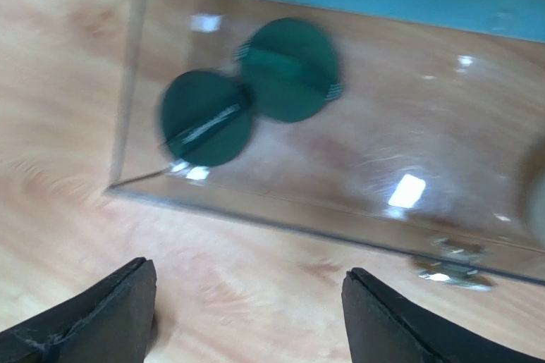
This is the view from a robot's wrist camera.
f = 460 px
<question>To make more packing room between the gripper and the gold latch, which direction should the gold latch be pushed, as seen from the camera, left or right?</question>
<answer>right</answer>
<question>Nudging the gold latch so it sits nearer the image's vertical centre line means moving it which way, left or right?</question>
<answer>left</answer>
